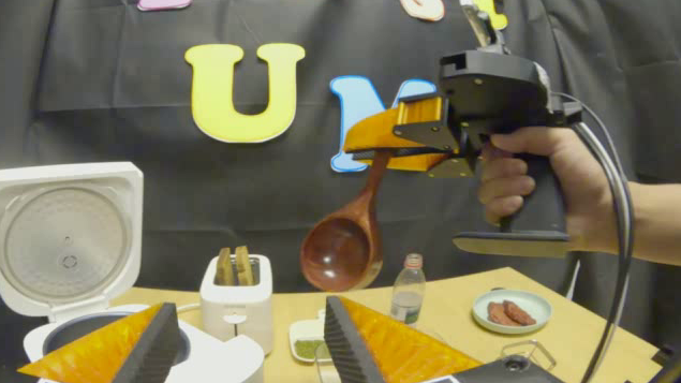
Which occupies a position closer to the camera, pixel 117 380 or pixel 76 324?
pixel 117 380

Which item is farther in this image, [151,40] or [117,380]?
[151,40]

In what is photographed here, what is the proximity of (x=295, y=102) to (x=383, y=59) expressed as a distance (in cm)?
33.6

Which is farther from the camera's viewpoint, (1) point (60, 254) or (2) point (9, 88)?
(2) point (9, 88)

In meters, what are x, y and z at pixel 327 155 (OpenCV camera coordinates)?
(-0.037, -0.121, 1.006)

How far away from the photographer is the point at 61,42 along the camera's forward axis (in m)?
0.697

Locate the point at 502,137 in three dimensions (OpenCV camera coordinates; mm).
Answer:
(138, -45, 260)

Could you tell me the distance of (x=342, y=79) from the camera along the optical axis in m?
0.989

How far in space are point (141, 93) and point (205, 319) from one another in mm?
720

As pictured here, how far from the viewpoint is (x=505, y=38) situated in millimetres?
1120

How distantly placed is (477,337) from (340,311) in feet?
2.281

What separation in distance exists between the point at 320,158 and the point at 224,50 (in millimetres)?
456

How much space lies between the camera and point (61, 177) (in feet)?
0.999

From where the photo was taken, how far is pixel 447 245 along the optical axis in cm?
110.4

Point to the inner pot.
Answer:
[86, 329]

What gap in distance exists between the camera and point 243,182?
3.098 ft

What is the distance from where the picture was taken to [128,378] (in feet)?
0.249

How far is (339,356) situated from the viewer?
125mm
